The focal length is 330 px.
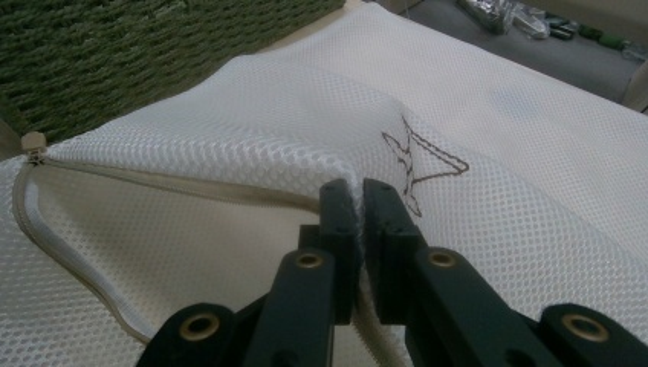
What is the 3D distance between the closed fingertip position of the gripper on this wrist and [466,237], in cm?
9.8

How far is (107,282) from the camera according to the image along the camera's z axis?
0.171 metres

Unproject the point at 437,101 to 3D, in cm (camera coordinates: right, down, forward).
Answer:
(11.0, -7.8, 31.9)

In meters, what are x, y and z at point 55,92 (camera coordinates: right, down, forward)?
(-0.179, -0.061, 0.220)

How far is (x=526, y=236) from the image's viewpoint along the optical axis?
0.559ft

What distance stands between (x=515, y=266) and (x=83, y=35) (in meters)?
0.295

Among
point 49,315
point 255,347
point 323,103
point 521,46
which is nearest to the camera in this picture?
point 255,347

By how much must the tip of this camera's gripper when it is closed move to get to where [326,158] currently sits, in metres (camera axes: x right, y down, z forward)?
(-0.008, -0.014, -0.009)

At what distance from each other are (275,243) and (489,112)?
0.795 ft

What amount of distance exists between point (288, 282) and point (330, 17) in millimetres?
408

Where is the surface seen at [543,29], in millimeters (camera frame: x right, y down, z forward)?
(1167, -814, 1749)

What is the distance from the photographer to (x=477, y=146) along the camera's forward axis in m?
0.287

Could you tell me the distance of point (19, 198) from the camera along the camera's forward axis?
0.159 metres

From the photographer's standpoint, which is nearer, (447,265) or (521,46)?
(447,265)

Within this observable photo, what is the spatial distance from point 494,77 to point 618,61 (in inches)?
75.77

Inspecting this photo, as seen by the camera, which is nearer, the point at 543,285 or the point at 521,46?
the point at 543,285

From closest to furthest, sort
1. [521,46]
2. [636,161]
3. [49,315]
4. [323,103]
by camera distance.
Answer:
1. [49,315]
2. [323,103]
3. [636,161]
4. [521,46]

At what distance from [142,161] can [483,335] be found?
0.398 ft

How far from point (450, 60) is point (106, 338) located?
0.375 m

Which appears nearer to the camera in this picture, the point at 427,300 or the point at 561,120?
the point at 427,300

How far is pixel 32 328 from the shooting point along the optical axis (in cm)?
14.8

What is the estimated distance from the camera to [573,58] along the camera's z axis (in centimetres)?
165.8

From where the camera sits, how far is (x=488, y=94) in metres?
0.330

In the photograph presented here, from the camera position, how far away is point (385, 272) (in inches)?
2.94

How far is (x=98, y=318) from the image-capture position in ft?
0.528

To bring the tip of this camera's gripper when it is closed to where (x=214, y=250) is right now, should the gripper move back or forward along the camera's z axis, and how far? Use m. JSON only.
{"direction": "forward", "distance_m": 0.082}

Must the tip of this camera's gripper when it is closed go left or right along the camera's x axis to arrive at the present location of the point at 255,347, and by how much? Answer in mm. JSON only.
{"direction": "left", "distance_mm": 18}
